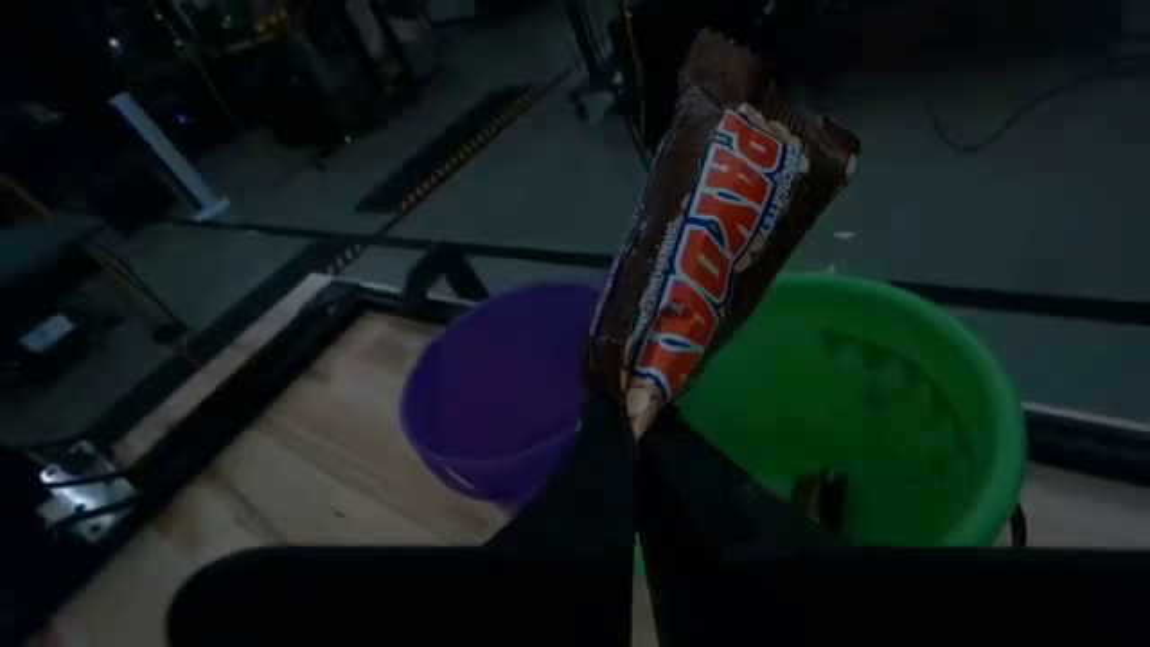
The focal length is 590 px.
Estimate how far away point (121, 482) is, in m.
0.552
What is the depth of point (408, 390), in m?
0.356
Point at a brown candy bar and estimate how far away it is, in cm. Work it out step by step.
Location: (751, 169)
Edge pixels: (584, 364), (779, 99)
Span in pixels = sqrt((779 - 584)^2 + (364 - 99)^2) = 329 px
Actual span: about 6.2 cm
Distance = focal length * actual span / span in pixels = 590 * 6.2 / 329 = 11.1 cm
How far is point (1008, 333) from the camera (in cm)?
133.5
